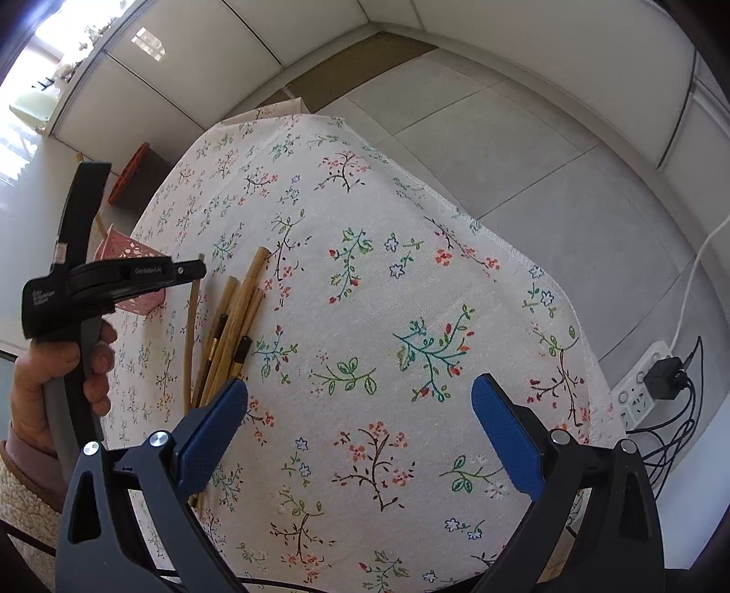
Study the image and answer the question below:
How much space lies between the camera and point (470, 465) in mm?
121

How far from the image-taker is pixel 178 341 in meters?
0.25

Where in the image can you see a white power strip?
[639,392]

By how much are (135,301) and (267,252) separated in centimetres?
21.6

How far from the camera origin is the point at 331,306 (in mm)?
183

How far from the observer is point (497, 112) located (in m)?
0.46

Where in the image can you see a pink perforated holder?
[132,255]

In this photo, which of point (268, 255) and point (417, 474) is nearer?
point (417, 474)

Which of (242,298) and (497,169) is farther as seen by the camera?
(497,169)

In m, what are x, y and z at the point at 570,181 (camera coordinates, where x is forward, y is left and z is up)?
(0.366, -0.378, 0.214)

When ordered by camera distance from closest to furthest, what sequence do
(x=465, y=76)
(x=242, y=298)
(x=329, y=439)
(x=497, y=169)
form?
1. (x=329, y=439)
2. (x=242, y=298)
3. (x=497, y=169)
4. (x=465, y=76)

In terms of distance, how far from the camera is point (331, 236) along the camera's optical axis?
19.9 cm

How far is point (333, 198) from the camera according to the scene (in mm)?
209

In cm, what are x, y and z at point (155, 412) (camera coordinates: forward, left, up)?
(24.9, 24.2, -13.1)

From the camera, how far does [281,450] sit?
170 mm

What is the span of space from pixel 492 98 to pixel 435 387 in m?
0.67

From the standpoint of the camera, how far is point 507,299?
14.6 centimetres

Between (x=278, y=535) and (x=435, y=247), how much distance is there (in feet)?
0.78

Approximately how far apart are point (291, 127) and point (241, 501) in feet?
1.25

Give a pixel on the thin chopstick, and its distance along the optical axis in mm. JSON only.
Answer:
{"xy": [190, 329], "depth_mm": 235}
